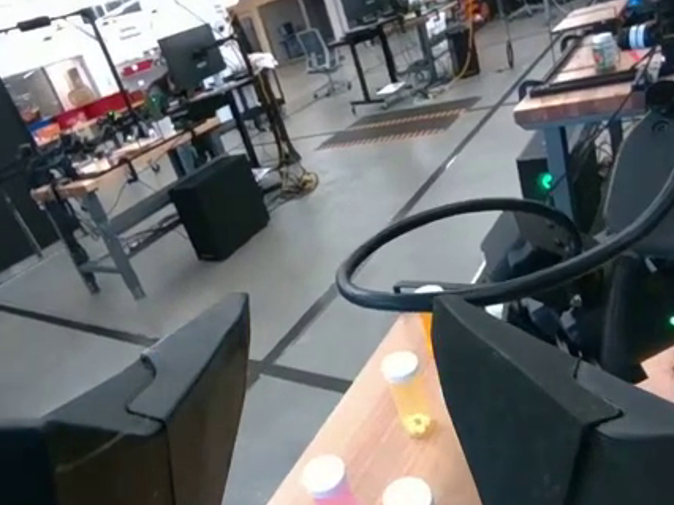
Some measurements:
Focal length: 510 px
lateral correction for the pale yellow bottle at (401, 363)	right
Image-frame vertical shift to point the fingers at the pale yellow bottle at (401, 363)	down
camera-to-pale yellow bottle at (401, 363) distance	37.4 centimeters
